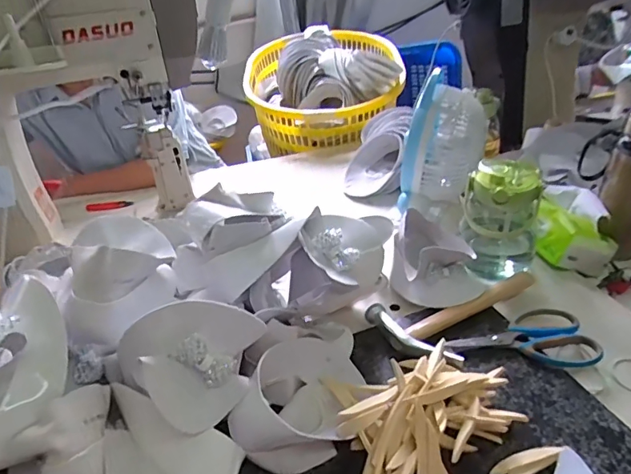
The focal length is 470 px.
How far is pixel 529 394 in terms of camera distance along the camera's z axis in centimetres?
51.3

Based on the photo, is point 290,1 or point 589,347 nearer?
point 589,347

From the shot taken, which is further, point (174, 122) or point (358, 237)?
point (174, 122)

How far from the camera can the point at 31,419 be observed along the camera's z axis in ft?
1.28

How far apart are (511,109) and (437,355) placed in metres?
0.75

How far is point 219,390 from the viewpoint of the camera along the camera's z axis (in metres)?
0.42

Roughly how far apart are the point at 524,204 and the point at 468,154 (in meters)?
0.20

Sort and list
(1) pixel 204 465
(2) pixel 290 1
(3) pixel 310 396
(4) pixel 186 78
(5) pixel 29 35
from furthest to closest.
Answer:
(2) pixel 290 1, (4) pixel 186 78, (5) pixel 29 35, (3) pixel 310 396, (1) pixel 204 465

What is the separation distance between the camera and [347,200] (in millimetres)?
993

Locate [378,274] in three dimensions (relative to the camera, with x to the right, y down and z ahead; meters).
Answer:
(0.077, 0.046, 0.574)

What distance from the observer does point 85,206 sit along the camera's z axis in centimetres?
102.6

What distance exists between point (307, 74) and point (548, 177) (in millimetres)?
716

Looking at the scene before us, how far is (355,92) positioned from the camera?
1311mm

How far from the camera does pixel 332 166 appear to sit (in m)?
1.10

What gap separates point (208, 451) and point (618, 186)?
0.70 m

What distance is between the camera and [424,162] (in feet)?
2.68

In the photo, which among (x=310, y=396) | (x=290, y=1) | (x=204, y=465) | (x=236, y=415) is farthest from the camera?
(x=290, y=1)

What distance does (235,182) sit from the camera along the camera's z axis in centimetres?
114.8

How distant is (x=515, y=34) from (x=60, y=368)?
1.06 metres

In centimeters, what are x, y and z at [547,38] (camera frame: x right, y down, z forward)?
(51.3, -44.0, 103.6)

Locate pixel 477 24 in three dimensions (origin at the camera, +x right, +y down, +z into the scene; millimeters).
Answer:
(358, -470, 1034)

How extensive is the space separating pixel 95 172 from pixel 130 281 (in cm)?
83.2

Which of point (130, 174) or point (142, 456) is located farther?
point (130, 174)
